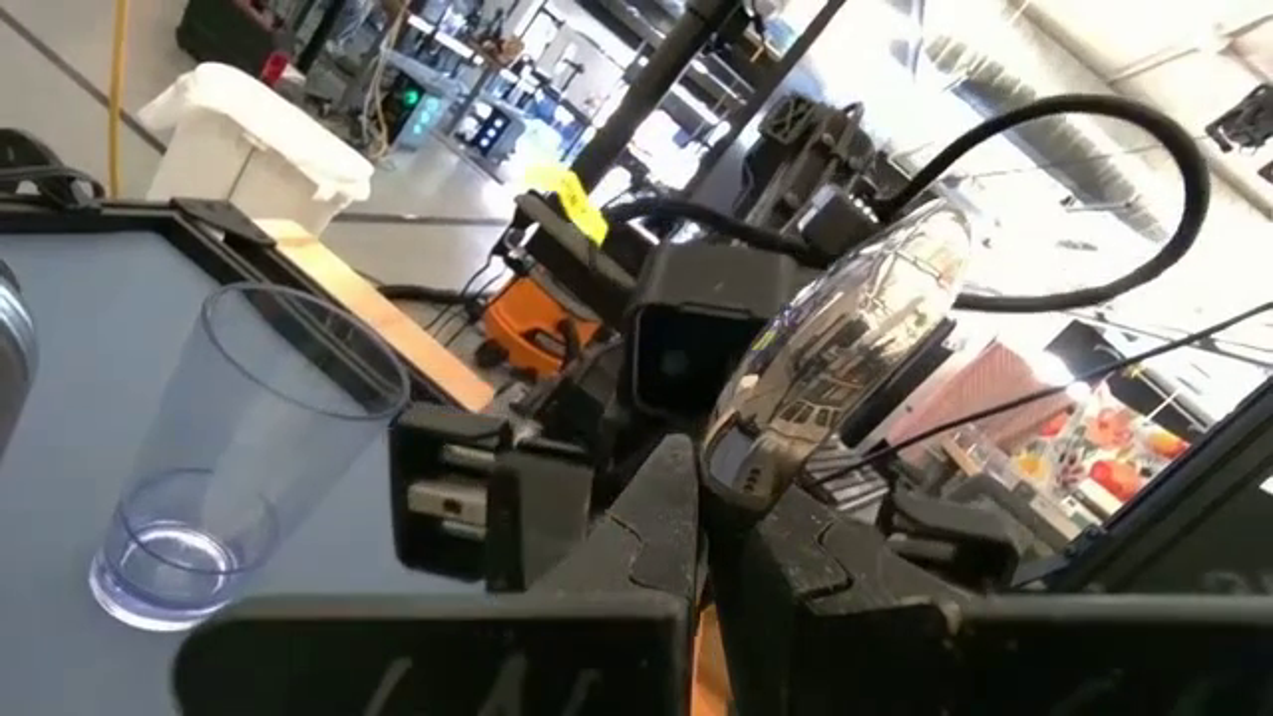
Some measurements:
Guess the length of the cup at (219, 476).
16.5 cm.
